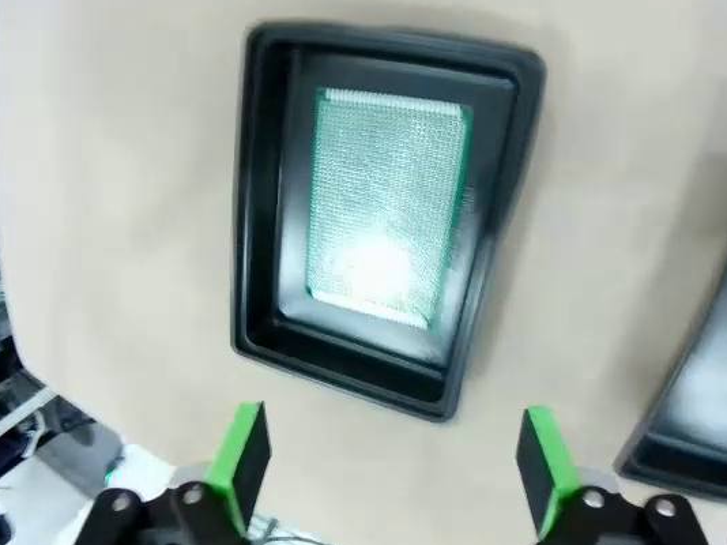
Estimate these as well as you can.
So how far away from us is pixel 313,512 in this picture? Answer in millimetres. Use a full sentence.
In this image, the depth of pixel 313,512 is roughly 367 mm.
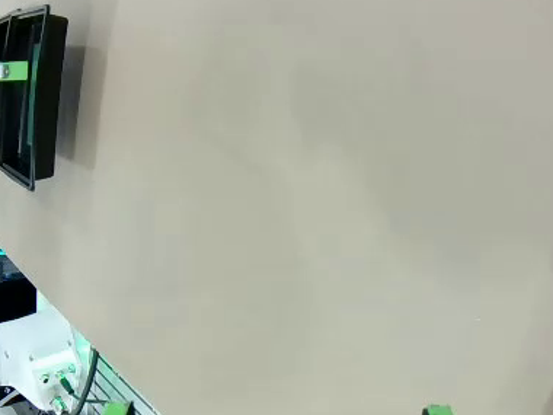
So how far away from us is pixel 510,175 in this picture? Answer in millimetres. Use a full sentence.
In this image, the depth of pixel 510,175 is roughly 235 mm.
